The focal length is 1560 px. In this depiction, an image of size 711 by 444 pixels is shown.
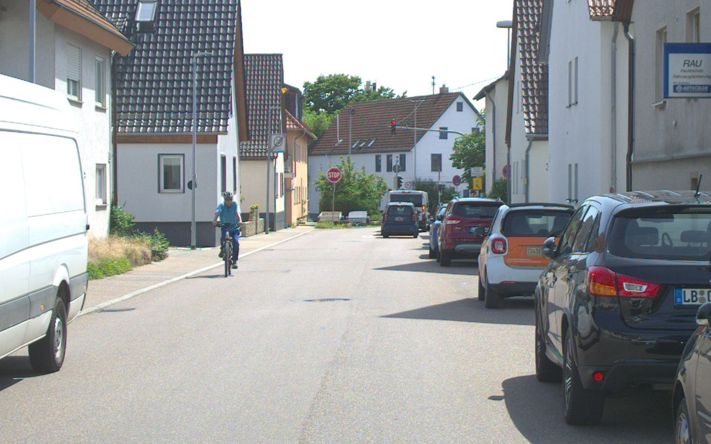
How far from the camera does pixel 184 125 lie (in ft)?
175

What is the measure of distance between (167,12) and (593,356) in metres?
47.9

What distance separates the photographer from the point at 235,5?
56.7 meters

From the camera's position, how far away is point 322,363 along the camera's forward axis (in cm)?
1477

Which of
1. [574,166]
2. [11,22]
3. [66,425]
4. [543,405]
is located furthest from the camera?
[574,166]

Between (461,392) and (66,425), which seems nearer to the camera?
(66,425)

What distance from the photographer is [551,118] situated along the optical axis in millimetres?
52428

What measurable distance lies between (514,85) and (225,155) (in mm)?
20636

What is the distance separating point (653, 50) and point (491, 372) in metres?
17.2

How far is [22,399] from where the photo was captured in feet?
40.7

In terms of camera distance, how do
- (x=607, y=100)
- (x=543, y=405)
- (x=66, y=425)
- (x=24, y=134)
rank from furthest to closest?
(x=607, y=100)
(x=24, y=134)
(x=543, y=405)
(x=66, y=425)

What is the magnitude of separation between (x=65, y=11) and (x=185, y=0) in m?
25.1

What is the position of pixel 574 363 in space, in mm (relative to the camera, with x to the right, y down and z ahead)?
(1602, 1025, 11374)

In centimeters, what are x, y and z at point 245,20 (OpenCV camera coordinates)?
(-399, -724, 5630)

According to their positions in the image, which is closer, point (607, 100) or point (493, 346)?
point (493, 346)

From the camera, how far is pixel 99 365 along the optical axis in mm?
14899

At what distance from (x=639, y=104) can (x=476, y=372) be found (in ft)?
74.9

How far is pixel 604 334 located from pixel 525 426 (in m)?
1.00

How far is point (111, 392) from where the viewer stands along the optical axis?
41.8 ft

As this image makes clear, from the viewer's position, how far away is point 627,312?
10016 millimetres

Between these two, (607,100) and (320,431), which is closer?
(320,431)

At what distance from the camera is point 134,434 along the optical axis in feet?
33.8

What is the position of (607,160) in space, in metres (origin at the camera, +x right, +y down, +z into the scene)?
(6.03, -1.46, 37.24)
